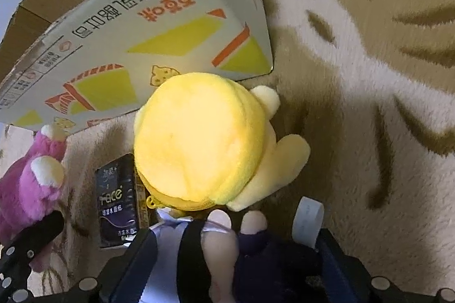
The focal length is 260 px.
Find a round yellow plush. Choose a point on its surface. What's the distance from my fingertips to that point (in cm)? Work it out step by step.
Where the fingertips would meet: pixel (236, 235), depth ~ 12.9 cm
Round yellow plush: pixel (202, 139), depth ~ 12.0 cm
Forward = object depth - fingertip depth = 12.0 - 12.9 = -0.9 cm
Right of the fingertips ~ -1.6 cm
Down from the fingertips ~ -4.9 cm
Straight-line distance = sqrt(forward**2 + right**2 + down**2) = sqrt((-0.9)**2 + (-1.6)**2 + (-4.9)**2) = 5.2 cm
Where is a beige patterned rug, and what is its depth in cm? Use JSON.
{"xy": [422, 139], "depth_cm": 11.3}
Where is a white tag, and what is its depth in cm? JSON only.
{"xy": [308, 218], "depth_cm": 10.5}
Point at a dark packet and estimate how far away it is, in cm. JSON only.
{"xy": [117, 201], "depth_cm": 16.5}
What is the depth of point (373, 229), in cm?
11.7
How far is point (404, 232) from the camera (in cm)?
11.0
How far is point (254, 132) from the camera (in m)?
0.114
